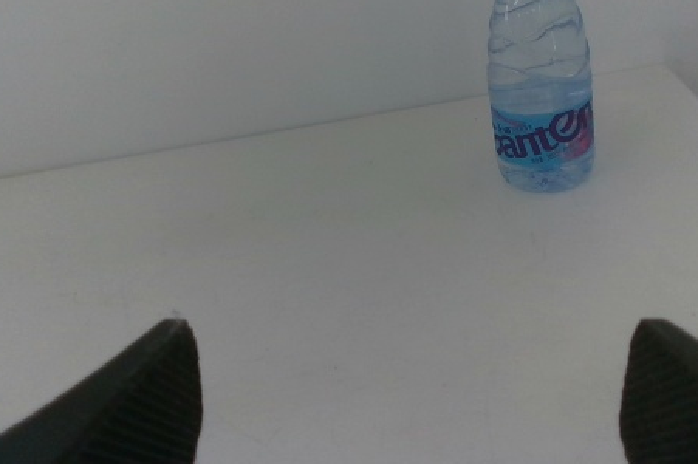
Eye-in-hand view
The alignment correction needed for the bottle in the tool frame is 0.092 metres to the right and 0.010 metres up.
